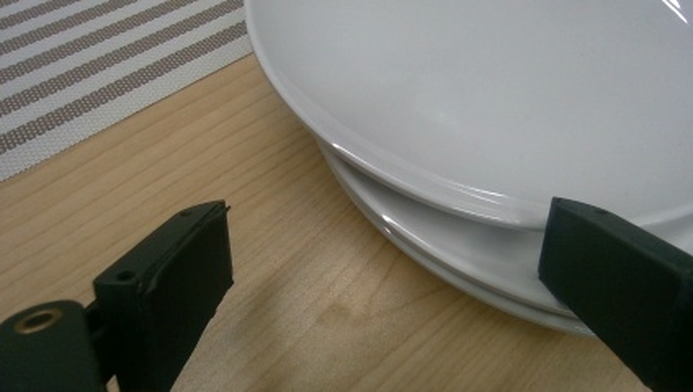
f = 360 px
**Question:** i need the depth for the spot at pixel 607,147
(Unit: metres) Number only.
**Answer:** 0.123

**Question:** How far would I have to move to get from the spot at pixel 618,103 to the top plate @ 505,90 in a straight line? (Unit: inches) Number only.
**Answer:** 1.7

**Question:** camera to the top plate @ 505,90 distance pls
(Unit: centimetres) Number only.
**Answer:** 14.3

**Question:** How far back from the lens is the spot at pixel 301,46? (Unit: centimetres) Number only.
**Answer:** 13.4

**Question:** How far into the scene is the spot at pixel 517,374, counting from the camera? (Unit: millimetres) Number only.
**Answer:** 104

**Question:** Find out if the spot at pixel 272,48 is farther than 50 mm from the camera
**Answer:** yes

